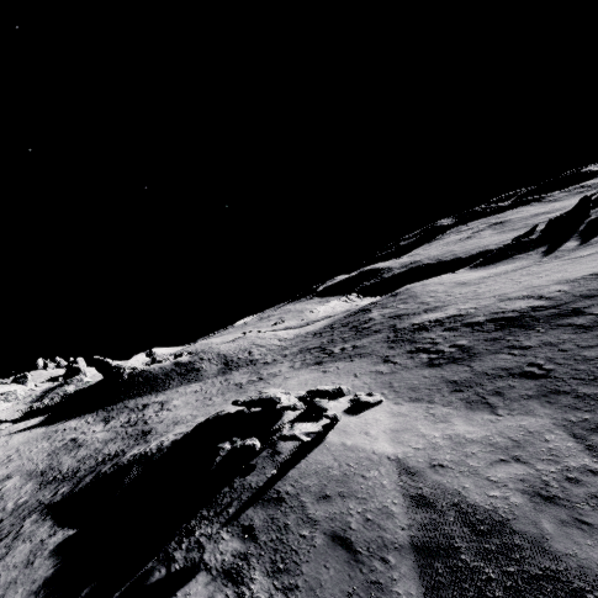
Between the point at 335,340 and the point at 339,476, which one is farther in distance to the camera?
the point at 335,340

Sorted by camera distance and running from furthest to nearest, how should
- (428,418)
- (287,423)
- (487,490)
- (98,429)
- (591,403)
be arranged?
(98,429)
(287,423)
(428,418)
(591,403)
(487,490)

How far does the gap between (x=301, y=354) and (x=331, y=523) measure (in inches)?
822

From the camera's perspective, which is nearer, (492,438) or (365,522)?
(365,522)

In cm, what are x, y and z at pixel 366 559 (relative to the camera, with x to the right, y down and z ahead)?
(134, 518, 754)

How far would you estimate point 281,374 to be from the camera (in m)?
25.0

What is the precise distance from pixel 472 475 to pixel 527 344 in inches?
284

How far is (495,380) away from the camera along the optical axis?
12380 millimetres

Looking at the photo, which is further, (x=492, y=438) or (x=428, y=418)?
(x=428, y=418)

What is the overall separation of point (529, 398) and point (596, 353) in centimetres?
271

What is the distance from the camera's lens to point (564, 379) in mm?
10906

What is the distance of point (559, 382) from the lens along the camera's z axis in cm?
1085

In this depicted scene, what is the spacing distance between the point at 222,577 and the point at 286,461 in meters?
3.72

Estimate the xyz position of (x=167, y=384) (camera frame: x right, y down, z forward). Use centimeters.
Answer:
(-1315, 866, 3888)

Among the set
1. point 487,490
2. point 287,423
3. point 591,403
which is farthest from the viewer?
point 287,423

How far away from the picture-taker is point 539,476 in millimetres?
7902

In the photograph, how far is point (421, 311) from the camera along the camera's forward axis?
83.9 ft

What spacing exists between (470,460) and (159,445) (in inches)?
479

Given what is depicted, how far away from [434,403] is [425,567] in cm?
602

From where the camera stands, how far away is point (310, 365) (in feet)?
78.5

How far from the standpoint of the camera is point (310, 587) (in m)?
7.35

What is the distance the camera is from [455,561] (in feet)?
22.5

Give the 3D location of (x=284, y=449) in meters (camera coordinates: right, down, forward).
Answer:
(-0.46, 4.74, 12.05)
